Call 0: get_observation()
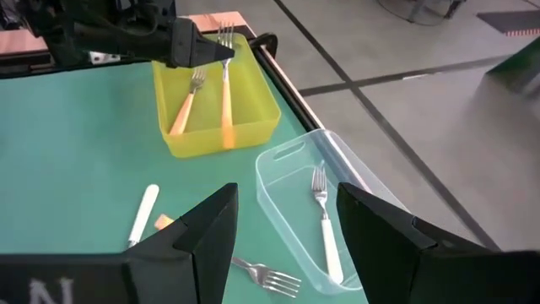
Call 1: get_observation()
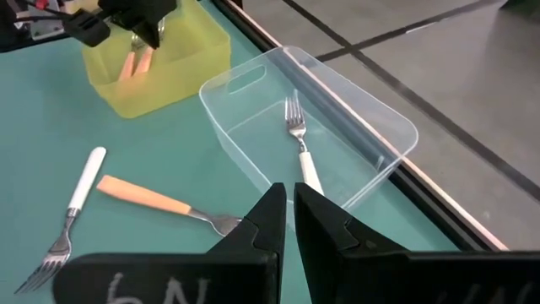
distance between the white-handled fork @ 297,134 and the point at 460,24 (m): 2.4
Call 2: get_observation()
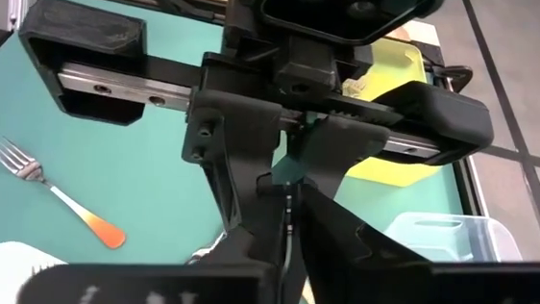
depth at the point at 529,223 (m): 1.5
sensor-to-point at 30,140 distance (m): 0.4
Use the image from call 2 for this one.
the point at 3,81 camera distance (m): 0.4
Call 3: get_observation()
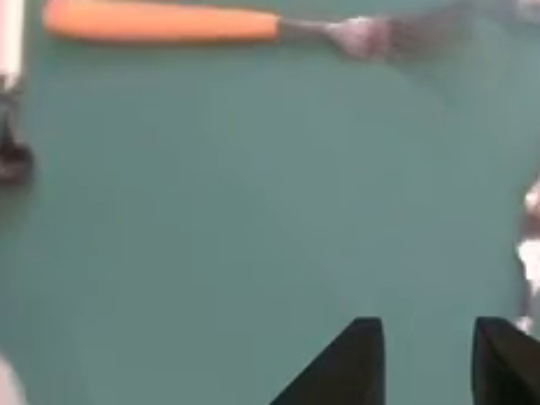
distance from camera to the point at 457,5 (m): 0.3
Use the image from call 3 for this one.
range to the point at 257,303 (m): 0.3
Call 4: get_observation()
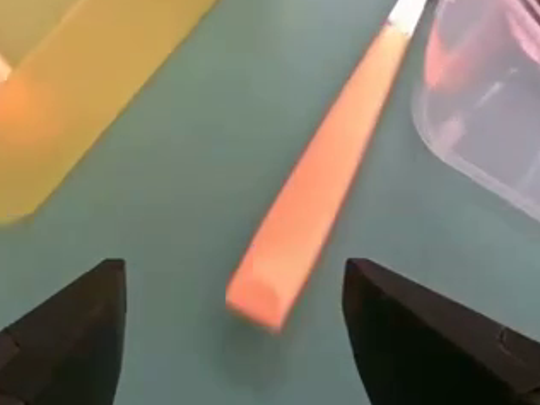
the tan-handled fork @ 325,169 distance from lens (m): 0.2
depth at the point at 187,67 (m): 0.2
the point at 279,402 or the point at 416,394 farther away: point at 279,402
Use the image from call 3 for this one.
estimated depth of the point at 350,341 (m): 0.1
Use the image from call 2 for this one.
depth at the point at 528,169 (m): 1.6
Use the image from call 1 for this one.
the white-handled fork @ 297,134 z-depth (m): 0.3
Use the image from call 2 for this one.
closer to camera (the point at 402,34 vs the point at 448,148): point at 448,148
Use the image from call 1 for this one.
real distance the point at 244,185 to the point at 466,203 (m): 1.3
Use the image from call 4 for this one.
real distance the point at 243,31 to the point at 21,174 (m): 0.1
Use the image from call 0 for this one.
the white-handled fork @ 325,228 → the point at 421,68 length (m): 2.4
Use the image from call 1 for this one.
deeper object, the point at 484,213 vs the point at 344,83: point at 484,213
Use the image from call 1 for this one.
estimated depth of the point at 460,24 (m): 2.1
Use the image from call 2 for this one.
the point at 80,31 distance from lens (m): 0.1
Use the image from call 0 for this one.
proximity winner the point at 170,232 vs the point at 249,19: point at 170,232
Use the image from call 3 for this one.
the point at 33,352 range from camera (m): 0.3
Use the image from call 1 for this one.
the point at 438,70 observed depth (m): 1.7
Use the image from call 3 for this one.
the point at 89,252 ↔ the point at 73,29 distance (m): 0.1
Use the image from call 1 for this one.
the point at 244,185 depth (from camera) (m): 0.3
